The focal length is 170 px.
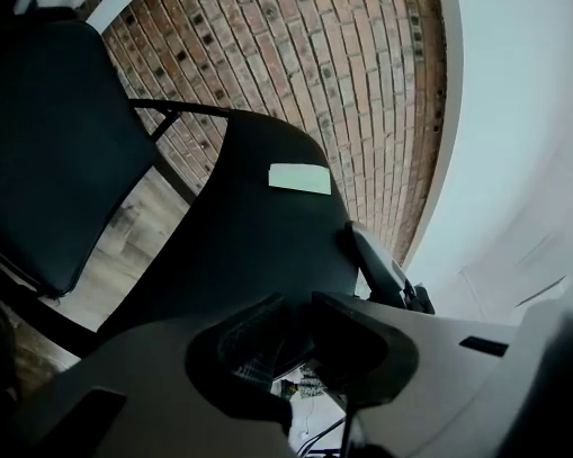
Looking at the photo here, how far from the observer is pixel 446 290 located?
2.29 m

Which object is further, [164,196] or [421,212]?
[421,212]

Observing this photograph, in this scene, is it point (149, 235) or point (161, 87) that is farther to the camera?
point (149, 235)

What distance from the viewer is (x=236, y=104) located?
526 millimetres

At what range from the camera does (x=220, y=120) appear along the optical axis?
0.57 metres

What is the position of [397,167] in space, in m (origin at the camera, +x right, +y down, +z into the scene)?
(0.590, -0.320, 0.759)

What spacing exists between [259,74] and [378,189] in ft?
2.70

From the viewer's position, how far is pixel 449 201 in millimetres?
778

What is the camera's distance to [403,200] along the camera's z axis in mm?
954

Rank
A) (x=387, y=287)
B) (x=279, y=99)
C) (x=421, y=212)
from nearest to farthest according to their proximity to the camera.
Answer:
(x=387, y=287) → (x=279, y=99) → (x=421, y=212)

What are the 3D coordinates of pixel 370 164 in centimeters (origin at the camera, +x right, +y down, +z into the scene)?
(42.1, -31.6, 75.1)

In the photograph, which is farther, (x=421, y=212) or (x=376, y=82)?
(x=421, y=212)

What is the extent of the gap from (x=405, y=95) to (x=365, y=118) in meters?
0.21

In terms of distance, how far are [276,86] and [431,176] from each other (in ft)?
3.25

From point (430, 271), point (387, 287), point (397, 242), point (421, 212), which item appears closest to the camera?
point (387, 287)

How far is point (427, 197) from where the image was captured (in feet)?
2.92

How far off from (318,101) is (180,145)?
0.61 metres

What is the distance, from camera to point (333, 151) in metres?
0.70

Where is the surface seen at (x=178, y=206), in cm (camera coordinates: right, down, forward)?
(-57.4, -11.0, 82.1)

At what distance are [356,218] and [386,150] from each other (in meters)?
0.50

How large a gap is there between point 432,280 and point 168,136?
3.36 metres

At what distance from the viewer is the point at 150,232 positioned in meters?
0.64

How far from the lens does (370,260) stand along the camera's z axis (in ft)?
0.45
